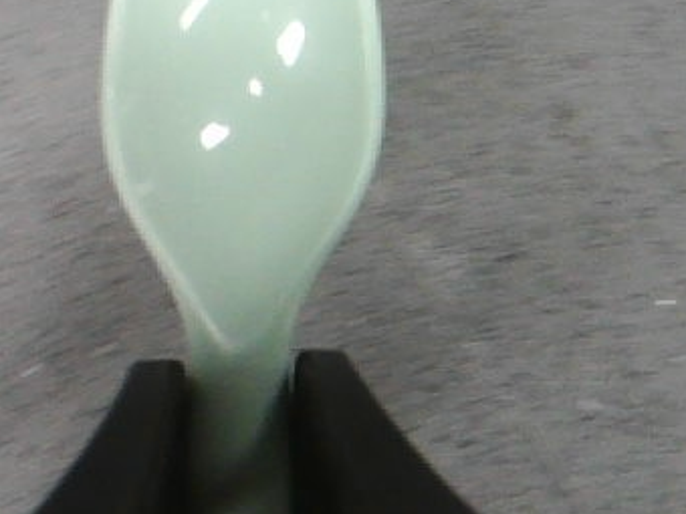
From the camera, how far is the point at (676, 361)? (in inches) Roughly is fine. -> 15 inches
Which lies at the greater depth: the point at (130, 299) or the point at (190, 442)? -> the point at (130, 299)
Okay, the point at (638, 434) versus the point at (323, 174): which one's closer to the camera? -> the point at (323, 174)
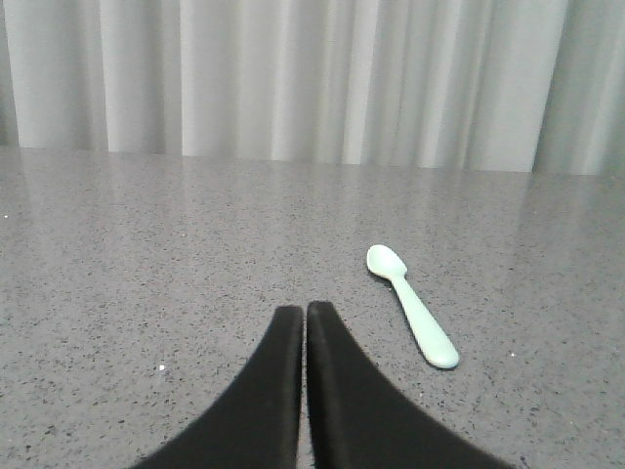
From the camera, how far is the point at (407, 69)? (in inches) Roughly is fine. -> 30 inches
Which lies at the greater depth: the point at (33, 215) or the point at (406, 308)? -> the point at (33, 215)
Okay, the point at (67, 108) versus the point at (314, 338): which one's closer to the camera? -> the point at (314, 338)
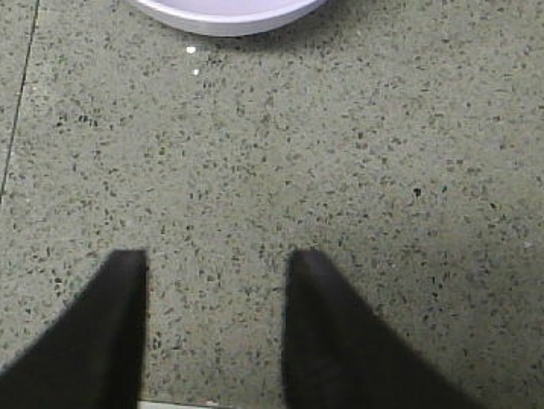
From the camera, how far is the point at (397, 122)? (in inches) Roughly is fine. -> 13 inches
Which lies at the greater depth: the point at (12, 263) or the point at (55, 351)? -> the point at (12, 263)
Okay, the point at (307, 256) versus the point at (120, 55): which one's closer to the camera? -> the point at (307, 256)
